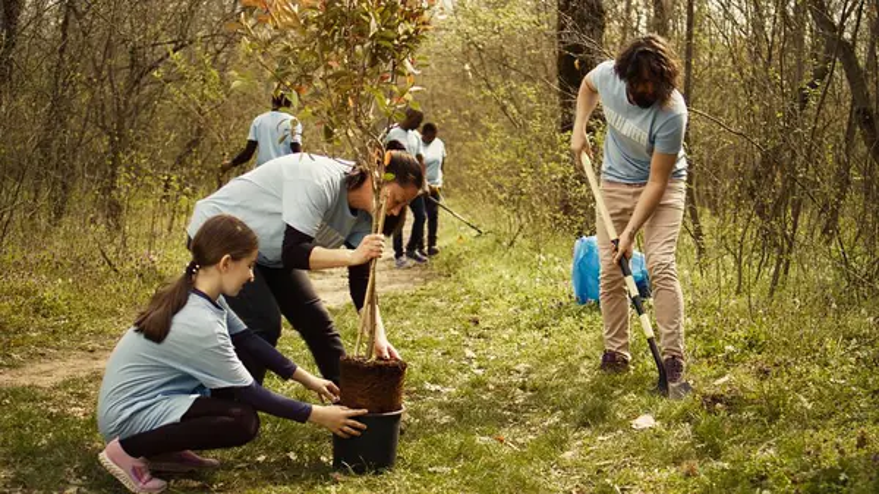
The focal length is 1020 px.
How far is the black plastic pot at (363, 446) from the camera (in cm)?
444.9
